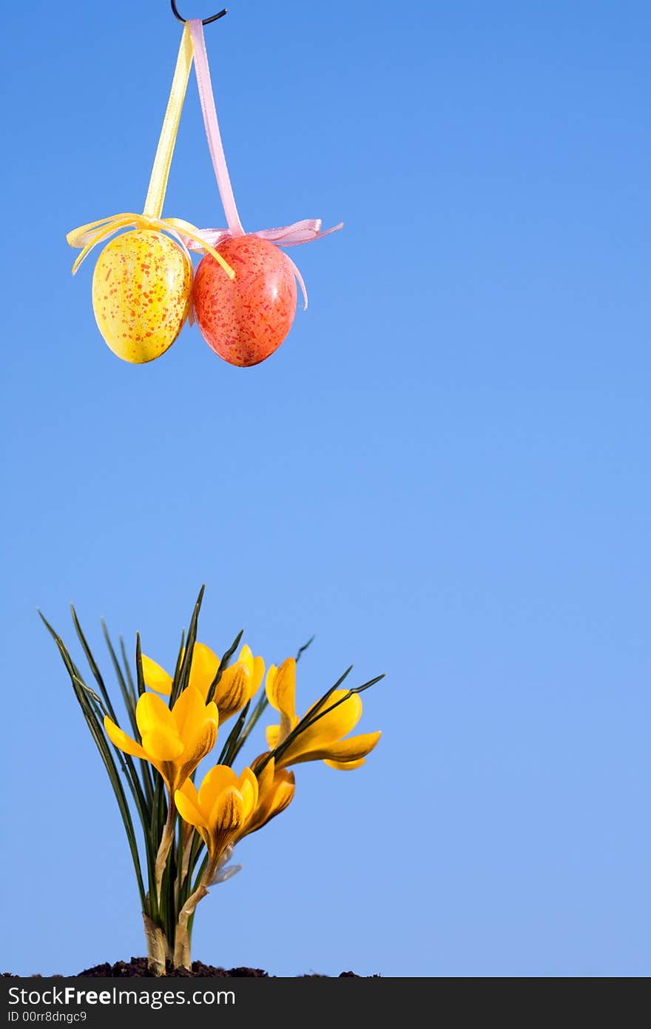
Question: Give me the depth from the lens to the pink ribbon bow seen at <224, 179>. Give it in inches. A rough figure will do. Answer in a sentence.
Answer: The pink ribbon bow seen at <224, 179> has a depth from the camera of 19 in.

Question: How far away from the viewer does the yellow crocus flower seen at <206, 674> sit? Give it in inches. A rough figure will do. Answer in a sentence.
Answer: The camera depth at the yellow crocus flower seen at <206, 674> is 19 in.

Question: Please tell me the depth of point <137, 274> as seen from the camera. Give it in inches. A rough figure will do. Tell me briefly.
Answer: The depth of point <137, 274> is 18 in.

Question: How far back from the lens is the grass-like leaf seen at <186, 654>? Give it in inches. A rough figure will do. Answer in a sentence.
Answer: The camera sees the grass-like leaf seen at <186, 654> at a depth of 19 in.

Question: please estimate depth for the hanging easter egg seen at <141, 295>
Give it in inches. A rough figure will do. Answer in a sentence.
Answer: Along the camera's viewing axis, the hanging easter egg seen at <141, 295> is 18 in out.

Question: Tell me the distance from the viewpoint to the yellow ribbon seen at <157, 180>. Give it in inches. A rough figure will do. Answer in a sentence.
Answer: Measured from the camera, the yellow ribbon seen at <157, 180> is 19 in away.

